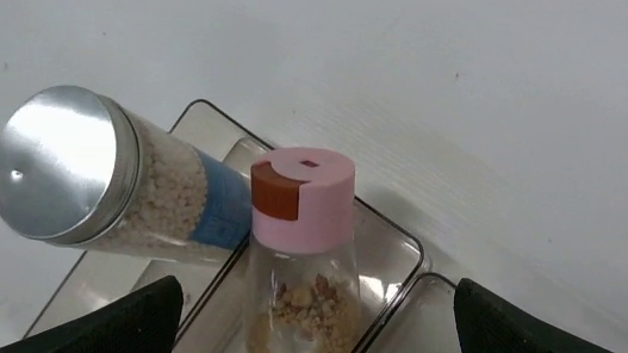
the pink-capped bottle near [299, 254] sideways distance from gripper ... left 0.010 meters
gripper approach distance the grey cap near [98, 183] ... 0.032 meters
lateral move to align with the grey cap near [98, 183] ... left 0.075 meters
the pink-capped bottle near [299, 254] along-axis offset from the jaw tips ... 0.041 meters
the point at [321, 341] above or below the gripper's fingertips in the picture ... below
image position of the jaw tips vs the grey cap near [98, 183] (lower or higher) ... lower
